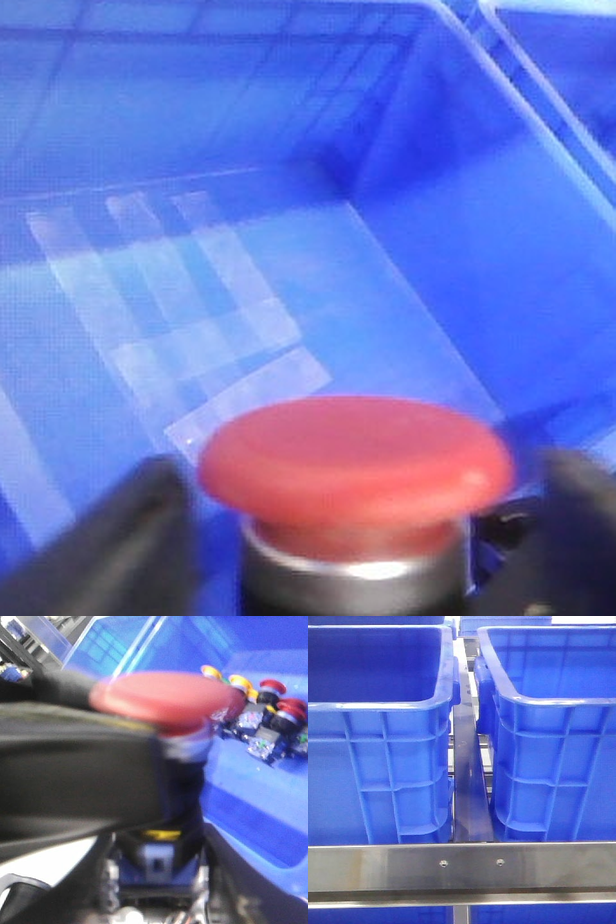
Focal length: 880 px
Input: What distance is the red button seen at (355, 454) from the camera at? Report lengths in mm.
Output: 108
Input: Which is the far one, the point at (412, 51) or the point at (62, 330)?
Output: point at (412, 51)
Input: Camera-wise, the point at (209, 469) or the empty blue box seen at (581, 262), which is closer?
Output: point at (209, 469)
